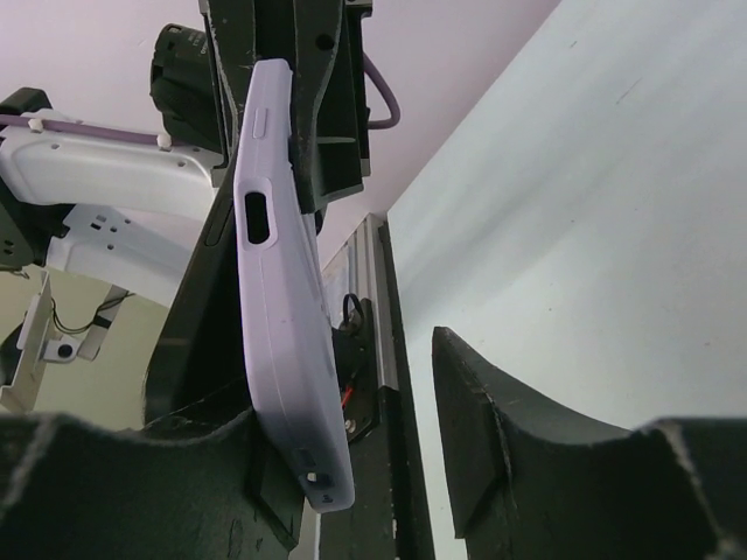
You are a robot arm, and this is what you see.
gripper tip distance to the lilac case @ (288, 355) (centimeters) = 6.8
